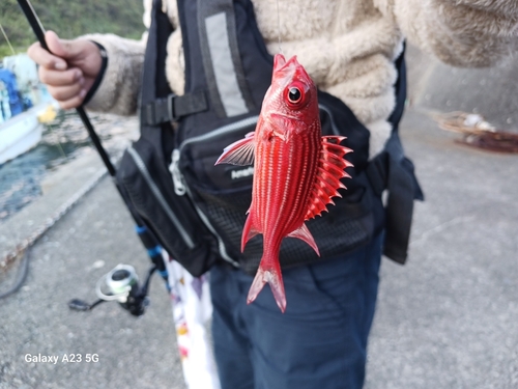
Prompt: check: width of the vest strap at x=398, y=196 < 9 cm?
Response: yes

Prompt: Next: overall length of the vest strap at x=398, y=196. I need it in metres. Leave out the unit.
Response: 0.17

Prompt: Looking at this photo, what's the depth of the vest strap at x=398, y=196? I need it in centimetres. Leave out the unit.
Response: 69

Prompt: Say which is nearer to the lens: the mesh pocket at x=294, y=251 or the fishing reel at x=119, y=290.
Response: mesh pocket

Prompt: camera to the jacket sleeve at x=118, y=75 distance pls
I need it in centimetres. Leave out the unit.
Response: 75

